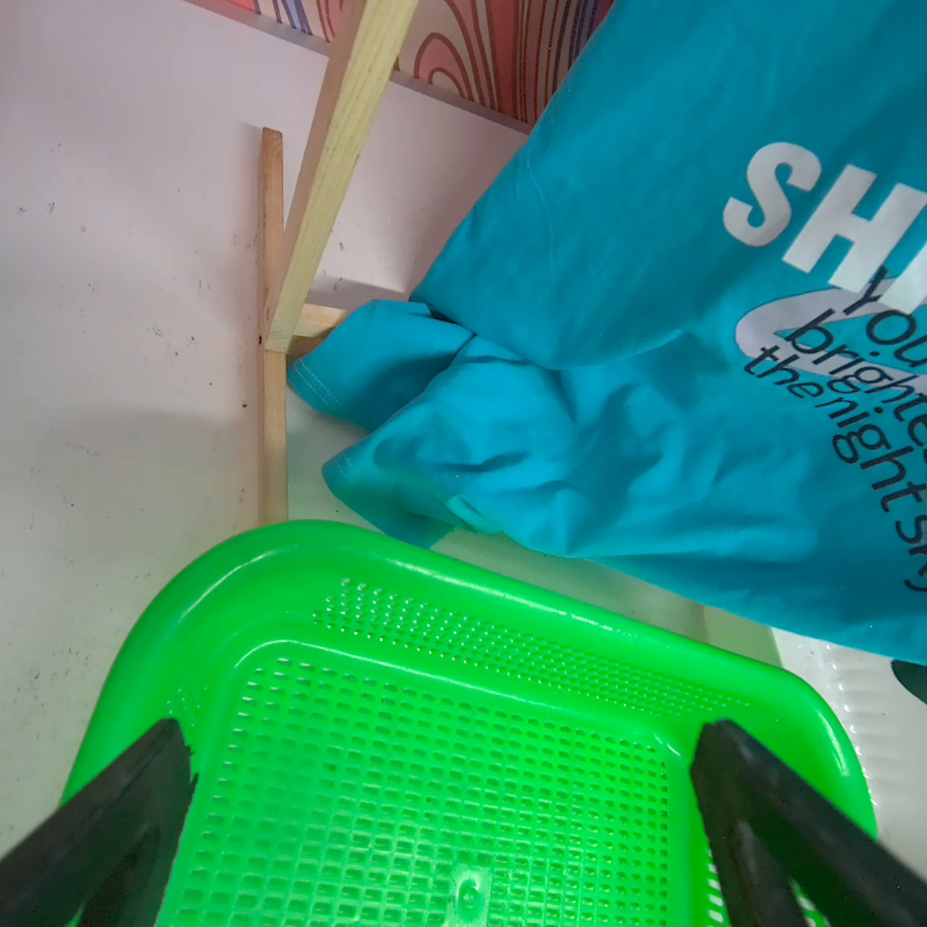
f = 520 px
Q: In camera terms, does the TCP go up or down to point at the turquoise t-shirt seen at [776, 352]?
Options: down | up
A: up
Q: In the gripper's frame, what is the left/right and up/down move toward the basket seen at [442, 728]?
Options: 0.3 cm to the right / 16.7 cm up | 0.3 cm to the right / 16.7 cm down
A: 0.3 cm to the right / 16.7 cm down
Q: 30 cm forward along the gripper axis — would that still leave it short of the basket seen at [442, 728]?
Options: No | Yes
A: No
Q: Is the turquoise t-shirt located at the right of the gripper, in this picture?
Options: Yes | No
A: Yes
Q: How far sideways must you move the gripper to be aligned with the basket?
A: 0.3 cm to the right
